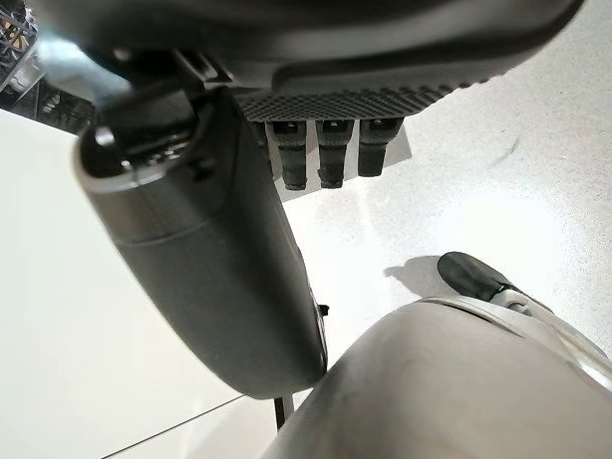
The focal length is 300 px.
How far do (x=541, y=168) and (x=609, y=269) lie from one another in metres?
0.194

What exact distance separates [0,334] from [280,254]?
425 mm

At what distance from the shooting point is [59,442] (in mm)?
327

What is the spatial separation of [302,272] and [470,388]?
67 millimetres

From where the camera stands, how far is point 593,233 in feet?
1.616

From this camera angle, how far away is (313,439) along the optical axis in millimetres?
75

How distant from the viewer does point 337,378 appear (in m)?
0.096

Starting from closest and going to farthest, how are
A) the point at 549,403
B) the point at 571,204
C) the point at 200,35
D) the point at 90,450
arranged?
the point at 200,35 < the point at 549,403 < the point at 90,450 < the point at 571,204

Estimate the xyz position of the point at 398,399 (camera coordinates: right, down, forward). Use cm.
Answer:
(2.5, 4.7, 8.1)

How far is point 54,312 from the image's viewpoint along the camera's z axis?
0.368 m

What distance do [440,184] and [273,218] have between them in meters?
0.618

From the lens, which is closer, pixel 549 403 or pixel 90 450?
pixel 549 403

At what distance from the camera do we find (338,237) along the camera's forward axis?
0.695m

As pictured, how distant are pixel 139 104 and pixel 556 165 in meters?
0.672

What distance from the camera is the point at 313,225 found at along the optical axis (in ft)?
2.411

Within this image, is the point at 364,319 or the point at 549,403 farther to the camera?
the point at 364,319

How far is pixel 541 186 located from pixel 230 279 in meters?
0.645

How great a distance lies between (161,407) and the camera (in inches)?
17.42

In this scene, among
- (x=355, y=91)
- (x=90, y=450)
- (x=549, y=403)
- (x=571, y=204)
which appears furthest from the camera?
(x=571, y=204)

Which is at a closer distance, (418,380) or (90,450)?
(418,380)

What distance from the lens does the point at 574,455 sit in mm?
80

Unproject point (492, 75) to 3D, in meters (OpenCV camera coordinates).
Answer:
(0.039, -0.032, 0.065)

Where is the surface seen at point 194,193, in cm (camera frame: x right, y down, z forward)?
(-1.8, -0.6, 4.9)
